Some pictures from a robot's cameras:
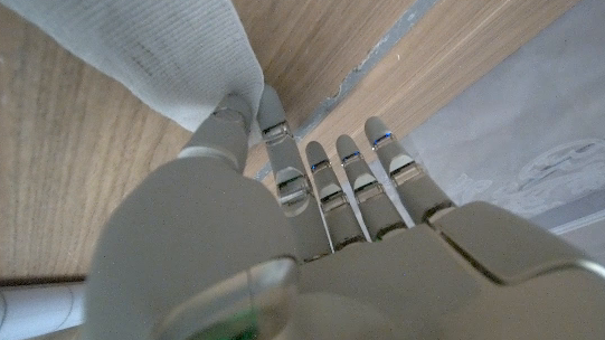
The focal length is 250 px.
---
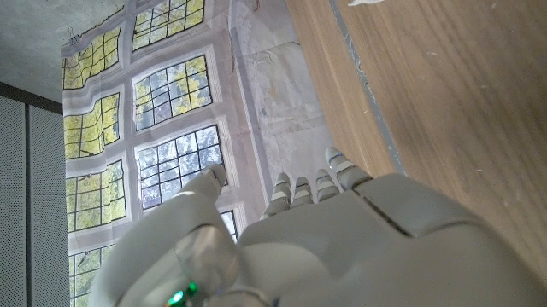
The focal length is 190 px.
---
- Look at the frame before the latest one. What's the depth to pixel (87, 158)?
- 130 mm.
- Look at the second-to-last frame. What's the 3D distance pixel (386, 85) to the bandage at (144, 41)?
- 188 mm.
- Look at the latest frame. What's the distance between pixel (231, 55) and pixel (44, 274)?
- 1309 mm.
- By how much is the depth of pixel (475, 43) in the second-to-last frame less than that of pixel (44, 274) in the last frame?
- 684 mm.
